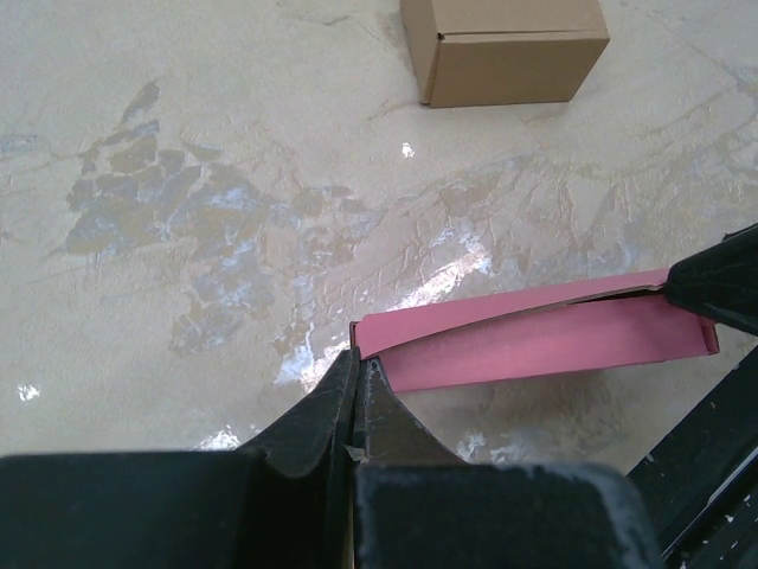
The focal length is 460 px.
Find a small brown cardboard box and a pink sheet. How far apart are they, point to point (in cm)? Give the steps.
Small brown cardboard box: pixel (480, 52), depth ≈ 24.2 cm
Pink sheet: pixel (530, 332), depth ≈ 15.5 cm
Gap in the image plane ≈ 13.9 cm
Depth gap = 24.2 − 15.5 = 8.7 cm
Straight-line distance = √(gap in the image plane² + depth gap²) = √(13.9² + 8.7²) = 16.4 cm
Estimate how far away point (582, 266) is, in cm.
25.4
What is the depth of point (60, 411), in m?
0.22
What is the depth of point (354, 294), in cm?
24.4
